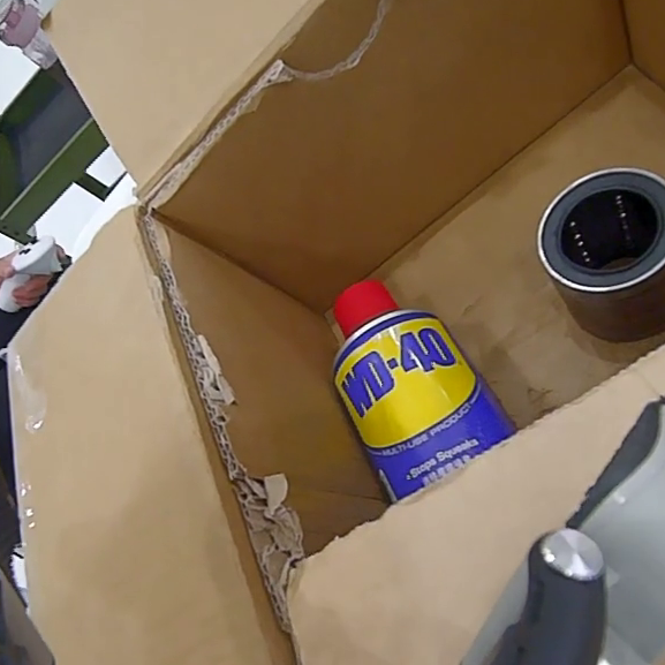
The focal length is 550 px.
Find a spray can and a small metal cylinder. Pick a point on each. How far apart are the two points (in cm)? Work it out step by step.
Spray can: at (423, 414), depth ≈ 24.2 cm
Small metal cylinder: at (612, 236), depth ≈ 22.9 cm
Gap in the image plane ≈ 11.0 cm
Depth gap = 24.2 − 22.9 = 1.3 cm
Total distance = √(gap in the image plane² + depth gap²) = √(11.0² + 1.3²) = 11.1 cm
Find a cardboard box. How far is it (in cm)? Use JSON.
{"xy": [350, 42], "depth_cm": 22.3}
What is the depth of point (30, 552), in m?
0.23
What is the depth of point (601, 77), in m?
0.28
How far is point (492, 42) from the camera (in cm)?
24.4
